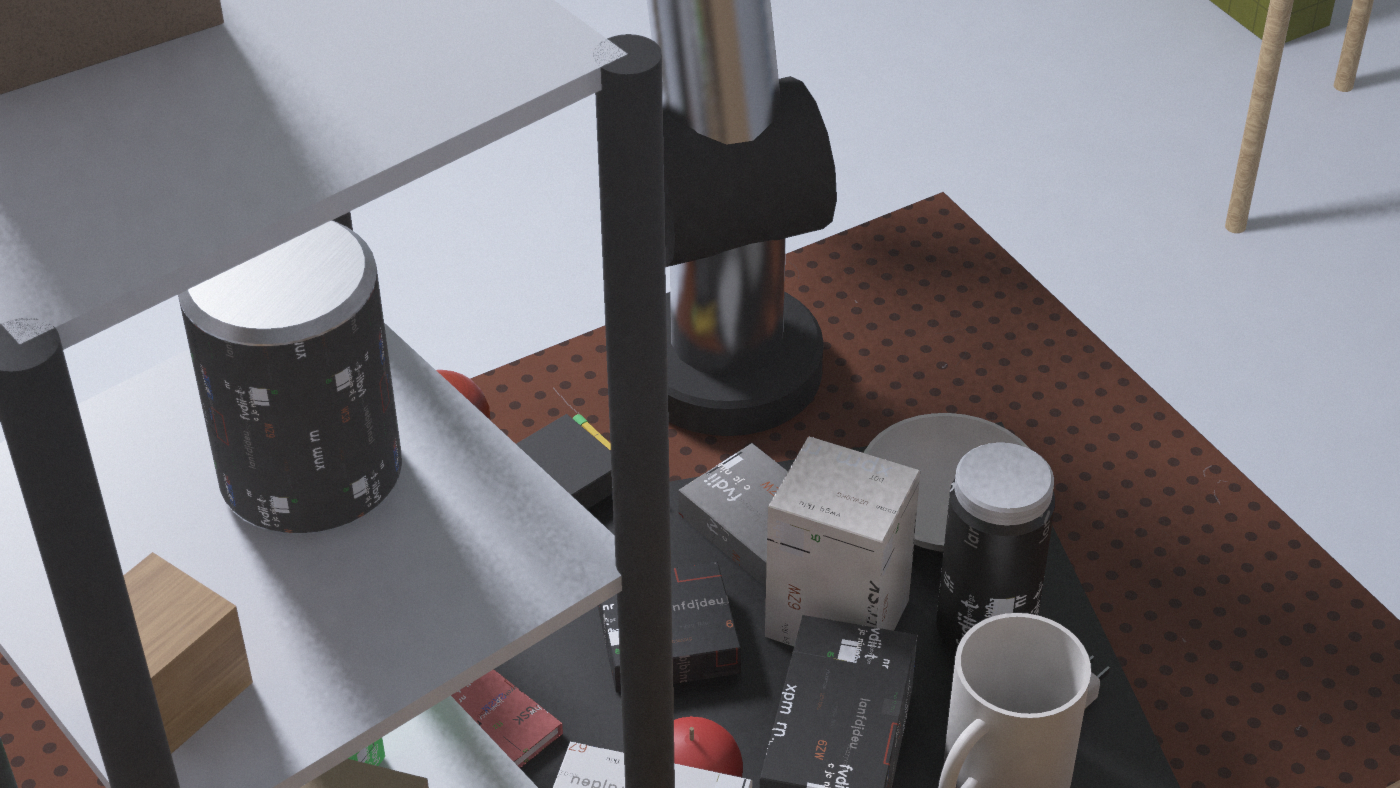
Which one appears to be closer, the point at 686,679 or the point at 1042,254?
the point at 686,679

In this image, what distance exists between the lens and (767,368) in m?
1.644

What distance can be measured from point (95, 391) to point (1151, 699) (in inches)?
69.63

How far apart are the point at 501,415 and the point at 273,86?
0.949 metres

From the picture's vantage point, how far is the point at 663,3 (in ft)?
4.851

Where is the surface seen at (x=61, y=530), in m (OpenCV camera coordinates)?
(-0.186, 0.040, 0.670)

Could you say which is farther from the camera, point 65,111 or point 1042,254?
point 1042,254

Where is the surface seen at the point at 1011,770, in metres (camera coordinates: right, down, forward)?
(0.186, 0.224, 1.368)

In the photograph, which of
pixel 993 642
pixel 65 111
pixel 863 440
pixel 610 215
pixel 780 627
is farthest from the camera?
pixel 863 440

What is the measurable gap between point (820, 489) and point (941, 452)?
207 mm

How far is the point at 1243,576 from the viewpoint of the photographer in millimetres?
1546

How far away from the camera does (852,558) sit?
142.0 cm

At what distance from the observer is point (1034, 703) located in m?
1.438

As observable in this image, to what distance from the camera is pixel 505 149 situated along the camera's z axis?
323.3 cm

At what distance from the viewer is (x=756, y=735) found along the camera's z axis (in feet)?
4.758

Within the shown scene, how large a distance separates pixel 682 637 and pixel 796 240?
166.1 cm

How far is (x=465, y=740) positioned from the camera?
113.6cm
